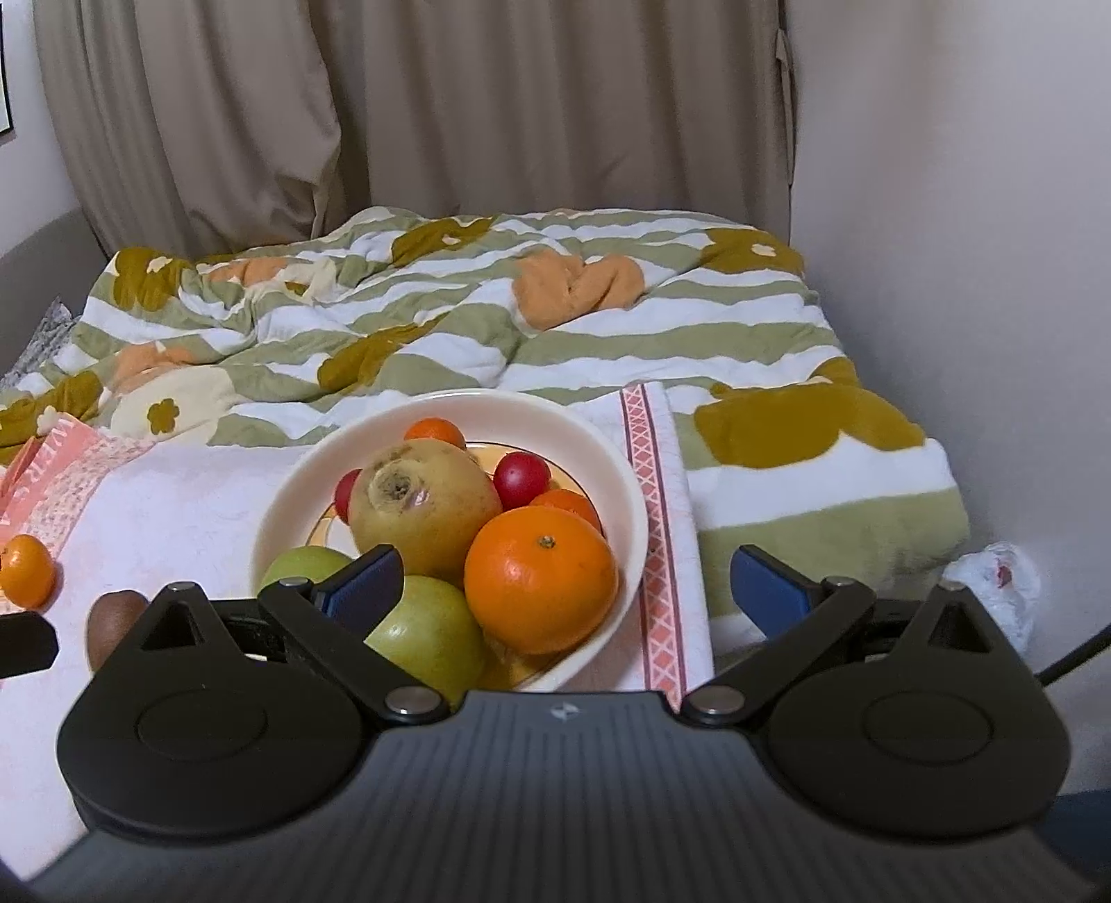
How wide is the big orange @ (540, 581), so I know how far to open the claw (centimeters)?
About 5.6 cm

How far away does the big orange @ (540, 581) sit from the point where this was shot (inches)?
About 6.9 in

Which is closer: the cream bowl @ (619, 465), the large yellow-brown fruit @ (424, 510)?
The large yellow-brown fruit

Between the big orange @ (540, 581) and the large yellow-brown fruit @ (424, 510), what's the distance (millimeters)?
About 59 mm

